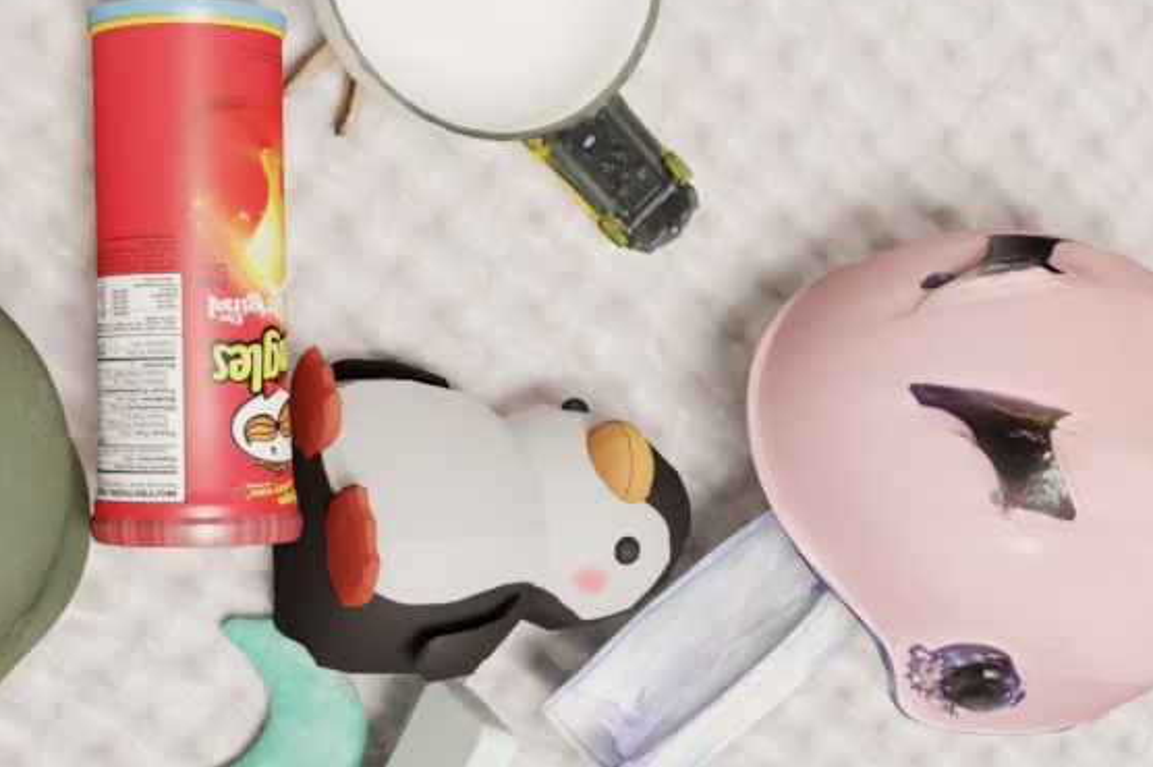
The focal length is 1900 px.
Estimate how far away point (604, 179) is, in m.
0.842
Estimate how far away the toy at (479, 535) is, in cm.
85.5
